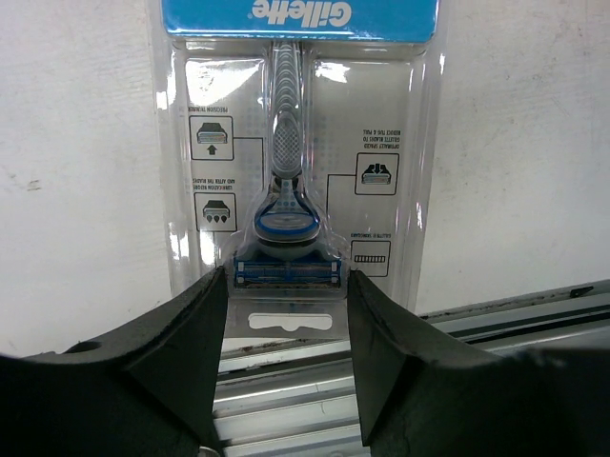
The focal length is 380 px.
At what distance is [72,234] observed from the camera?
0.236m

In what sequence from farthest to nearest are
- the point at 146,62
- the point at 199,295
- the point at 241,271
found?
the point at 146,62, the point at 241,271, the point at 199,295

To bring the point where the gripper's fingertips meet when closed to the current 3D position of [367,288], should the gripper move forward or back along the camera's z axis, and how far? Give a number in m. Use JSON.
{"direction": "back", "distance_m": 0.031}

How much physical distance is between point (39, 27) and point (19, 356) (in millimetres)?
215

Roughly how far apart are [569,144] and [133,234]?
0.919ft

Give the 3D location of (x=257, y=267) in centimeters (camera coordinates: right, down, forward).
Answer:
(-1.7, 1.3, 13.9)

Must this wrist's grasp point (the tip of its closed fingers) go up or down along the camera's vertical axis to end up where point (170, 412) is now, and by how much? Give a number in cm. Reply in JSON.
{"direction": "down", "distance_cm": 2.0}

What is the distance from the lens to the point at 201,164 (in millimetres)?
131

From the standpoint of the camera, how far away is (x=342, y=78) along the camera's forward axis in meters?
0.122

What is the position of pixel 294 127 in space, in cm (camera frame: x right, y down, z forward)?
(-0.3, -3.5, 12.3)

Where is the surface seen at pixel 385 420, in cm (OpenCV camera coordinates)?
(1.6, 3.7, 7.4)

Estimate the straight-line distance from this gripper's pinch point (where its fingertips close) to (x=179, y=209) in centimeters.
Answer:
11.2

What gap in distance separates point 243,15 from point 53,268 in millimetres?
216

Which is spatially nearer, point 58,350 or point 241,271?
point 241,271

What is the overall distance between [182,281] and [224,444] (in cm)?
14.8

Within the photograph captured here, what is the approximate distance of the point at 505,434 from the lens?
0.122 feet

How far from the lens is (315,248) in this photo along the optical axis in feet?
0.452

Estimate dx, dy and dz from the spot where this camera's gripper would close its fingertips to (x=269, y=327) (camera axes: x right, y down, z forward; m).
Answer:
(-0.008, 0.021, 0.000)

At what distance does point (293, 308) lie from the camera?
14.6cm

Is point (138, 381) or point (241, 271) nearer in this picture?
point (138, 381)

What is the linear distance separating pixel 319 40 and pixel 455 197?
161 mm

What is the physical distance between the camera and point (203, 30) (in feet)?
0.359

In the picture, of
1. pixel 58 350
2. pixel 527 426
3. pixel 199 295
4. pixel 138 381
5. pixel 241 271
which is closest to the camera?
pixel 527 426

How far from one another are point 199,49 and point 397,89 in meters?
0.066

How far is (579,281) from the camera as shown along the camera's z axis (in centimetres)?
26.2

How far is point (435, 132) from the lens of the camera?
0.221 metres

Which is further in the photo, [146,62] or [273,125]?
[146,62]
